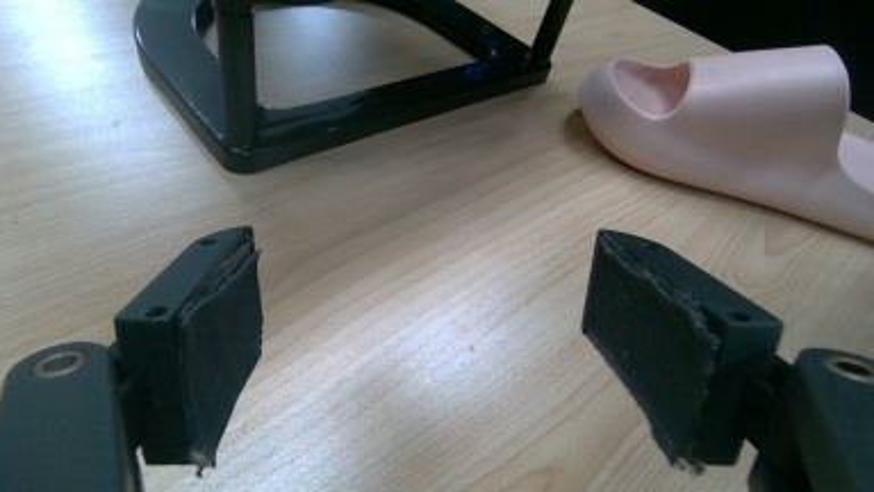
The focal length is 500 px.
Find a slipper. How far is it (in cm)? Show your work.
Pixel: (752, 126)
Opposite edges: (718, 192), (760, 50)
Span in the image = √((760 − 718)² + (192 − 50)²) = 148 px
Real span ≈ 8.5 cm
Distance = focal length × real span ÷ span in the image = 500 × 8.5 ÷ 148 = 28.7 cm
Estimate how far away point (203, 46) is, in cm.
30.2
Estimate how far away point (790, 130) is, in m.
0.28
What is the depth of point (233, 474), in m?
0.16
